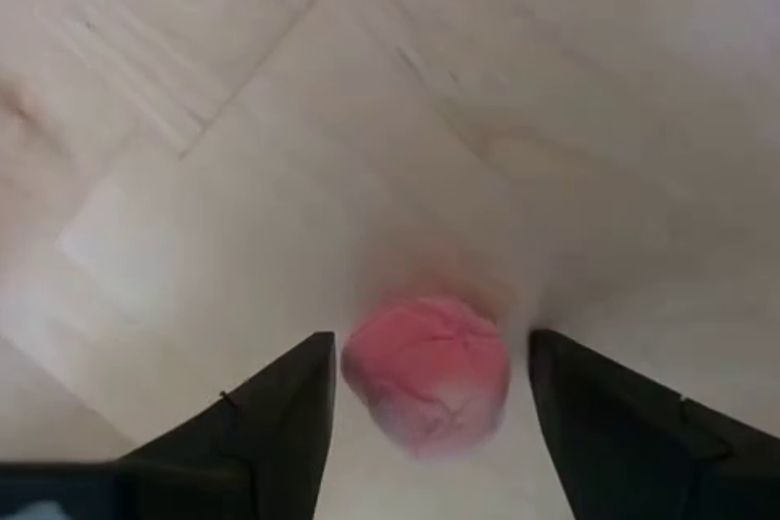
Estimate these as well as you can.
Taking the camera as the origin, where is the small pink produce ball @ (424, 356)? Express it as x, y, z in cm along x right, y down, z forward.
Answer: (0.8, 1.7, 9.8)
